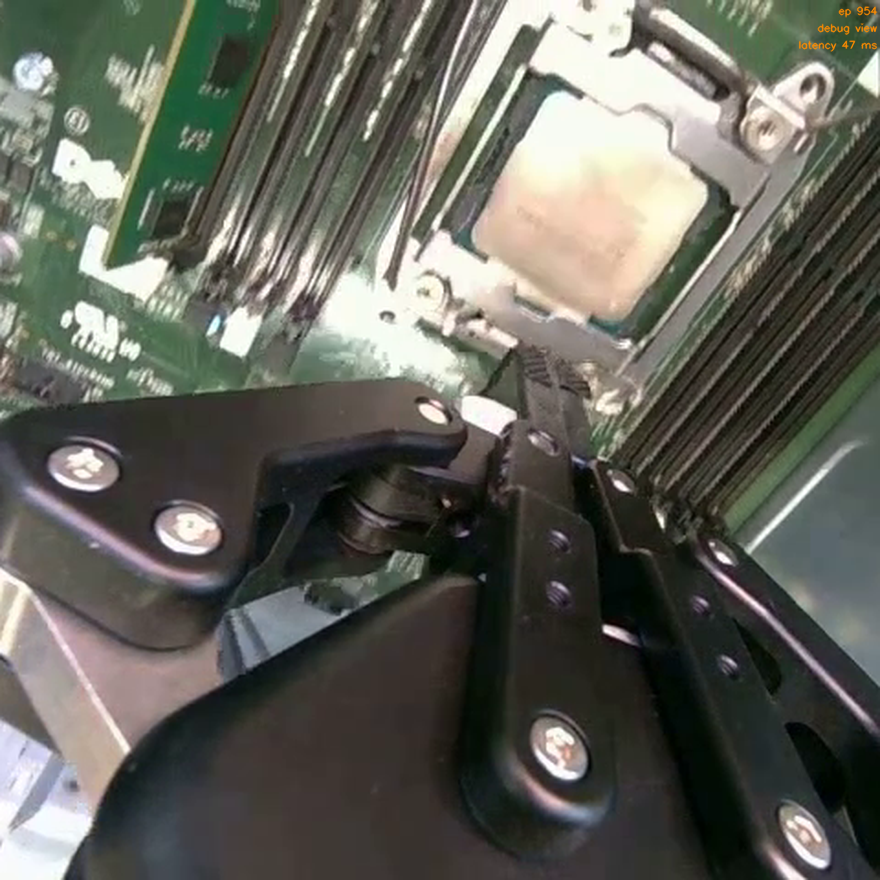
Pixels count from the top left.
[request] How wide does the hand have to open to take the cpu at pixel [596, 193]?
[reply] 1.7 inches
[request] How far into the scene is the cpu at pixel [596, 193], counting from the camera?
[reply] 6.4 inches
